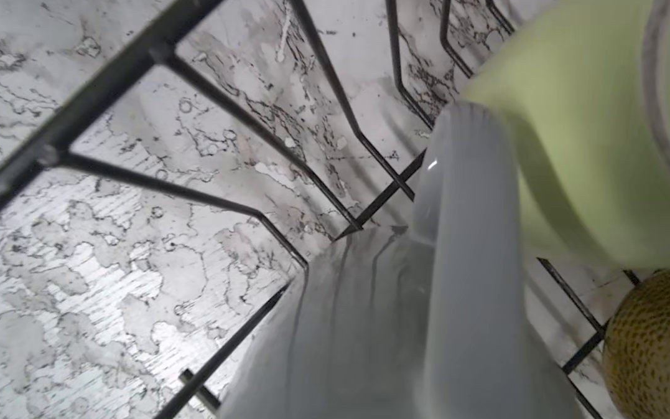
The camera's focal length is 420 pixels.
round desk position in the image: Not in this picture
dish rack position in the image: (x=157, y=50)
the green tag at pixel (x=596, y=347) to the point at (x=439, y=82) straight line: Not in frame
